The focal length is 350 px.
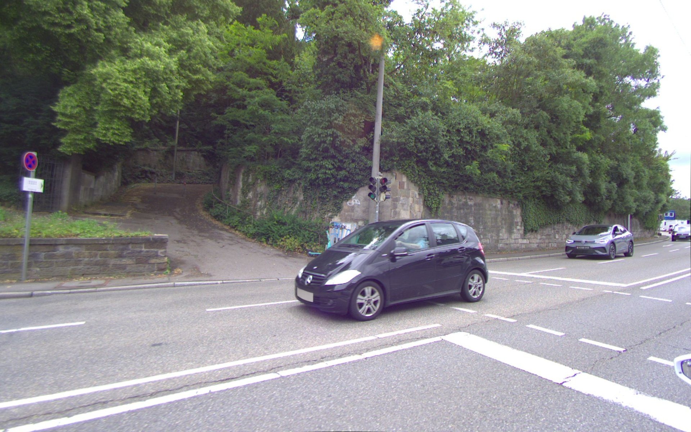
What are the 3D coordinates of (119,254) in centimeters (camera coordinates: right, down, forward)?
(-609, 91, 944)

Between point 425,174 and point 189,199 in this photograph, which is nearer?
point 425,174

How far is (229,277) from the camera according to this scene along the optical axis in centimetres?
936

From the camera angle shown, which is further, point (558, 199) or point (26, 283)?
point (558, 199)

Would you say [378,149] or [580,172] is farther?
[580,172]

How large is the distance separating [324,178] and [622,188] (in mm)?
25469

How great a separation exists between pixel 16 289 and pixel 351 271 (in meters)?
6.92

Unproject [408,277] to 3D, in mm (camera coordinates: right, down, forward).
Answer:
(1021, 948, 5961)

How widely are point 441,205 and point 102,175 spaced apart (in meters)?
17.0

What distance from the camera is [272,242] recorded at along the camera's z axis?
1485 cm

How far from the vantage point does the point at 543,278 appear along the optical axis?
9.34m

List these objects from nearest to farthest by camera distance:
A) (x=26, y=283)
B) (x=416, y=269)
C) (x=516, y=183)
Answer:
(x=416, y=269) < (x=26, y=283) < (x=516, y=183)

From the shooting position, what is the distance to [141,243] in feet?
31.6

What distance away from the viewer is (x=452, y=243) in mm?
6625

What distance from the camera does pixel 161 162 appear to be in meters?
30.0

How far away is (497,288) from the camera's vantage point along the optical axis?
24.0 ft

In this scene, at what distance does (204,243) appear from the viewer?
1269cm

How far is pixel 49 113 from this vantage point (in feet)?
43.2

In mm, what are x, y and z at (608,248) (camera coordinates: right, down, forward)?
(12183, 1373, 16612)

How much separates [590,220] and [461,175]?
16.9 meters

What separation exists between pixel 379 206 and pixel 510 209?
358 inches

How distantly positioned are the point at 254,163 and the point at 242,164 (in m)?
0.84

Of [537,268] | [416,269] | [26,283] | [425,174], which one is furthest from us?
[425,174]
